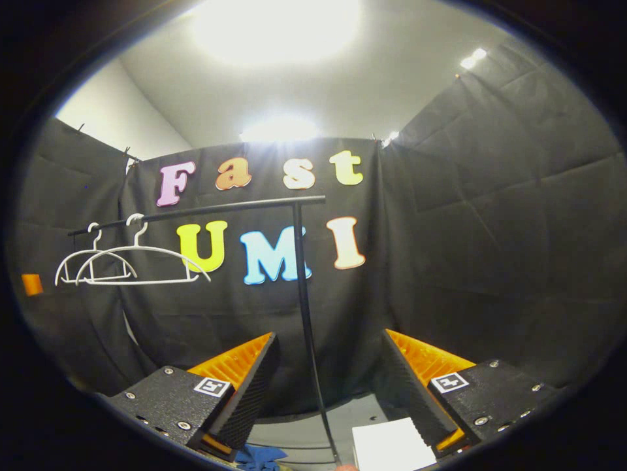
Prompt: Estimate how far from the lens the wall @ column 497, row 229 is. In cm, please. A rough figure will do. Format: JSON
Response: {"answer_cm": 42}

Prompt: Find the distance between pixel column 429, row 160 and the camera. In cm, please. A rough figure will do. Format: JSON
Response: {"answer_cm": 75}

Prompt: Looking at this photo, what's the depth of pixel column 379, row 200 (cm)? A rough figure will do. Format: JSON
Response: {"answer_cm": 117}

